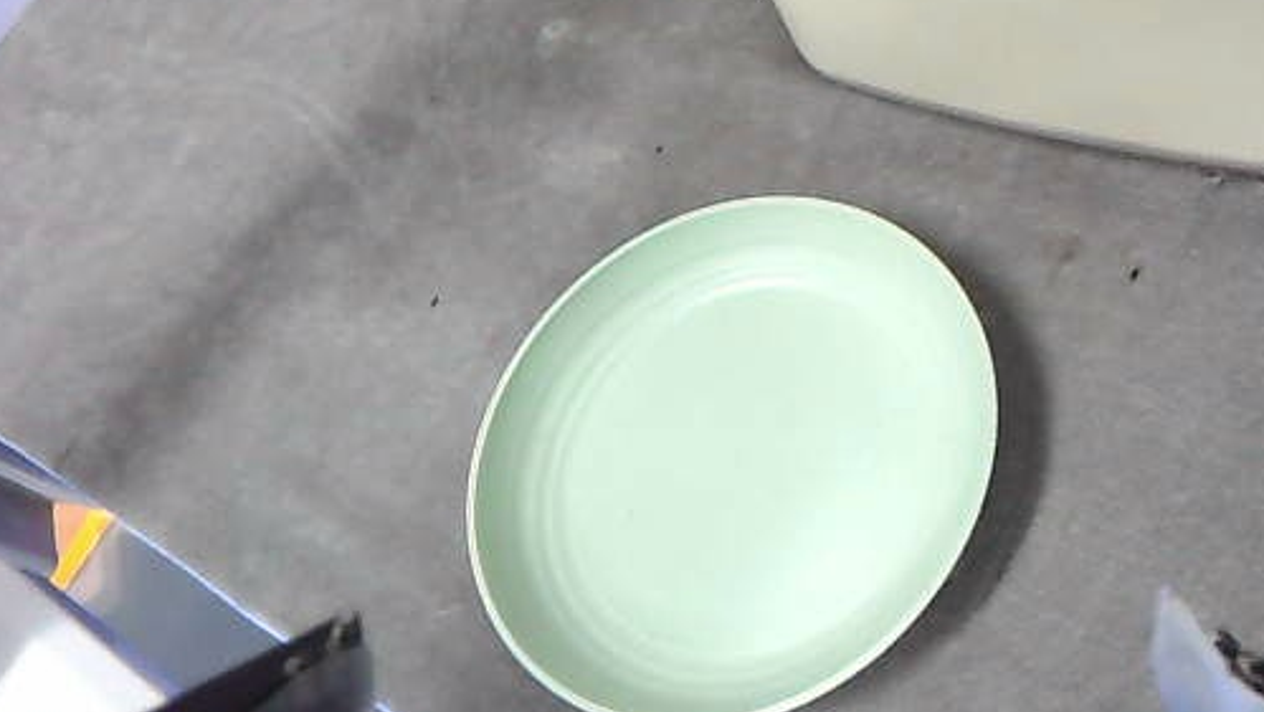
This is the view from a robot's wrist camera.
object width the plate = 19.8 cm
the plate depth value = 40.9 cm
